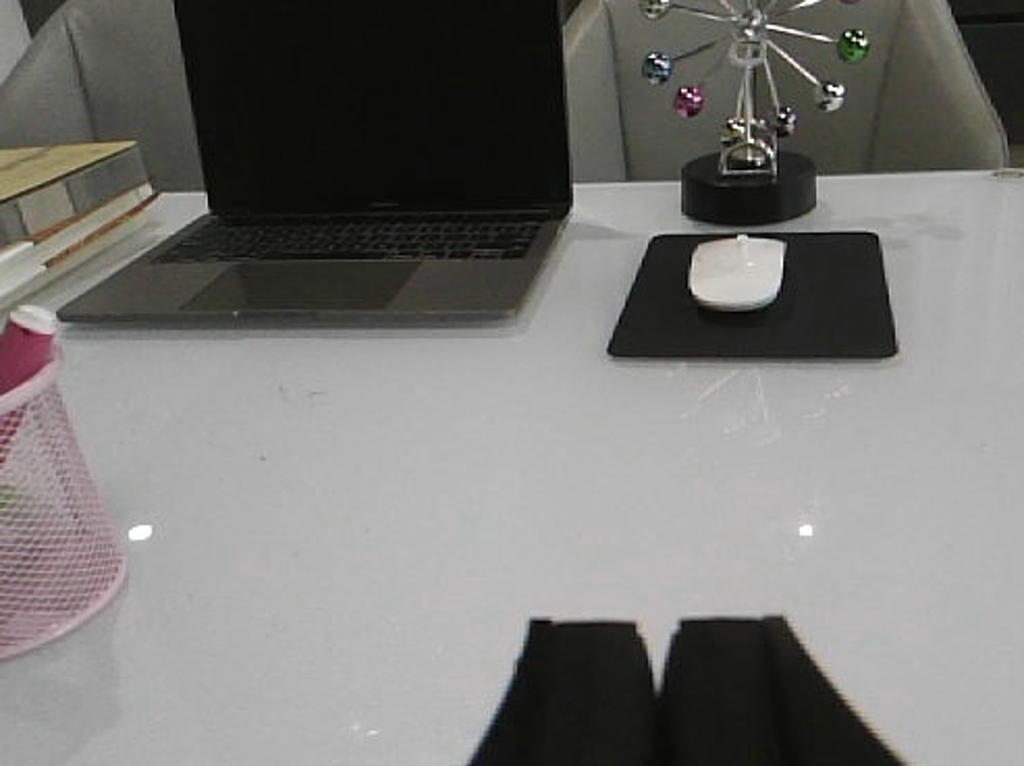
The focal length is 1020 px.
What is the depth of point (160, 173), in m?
1.193
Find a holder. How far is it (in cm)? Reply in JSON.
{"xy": [44, 553], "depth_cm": 38.2}
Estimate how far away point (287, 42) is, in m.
0.784
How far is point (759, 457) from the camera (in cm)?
47.7
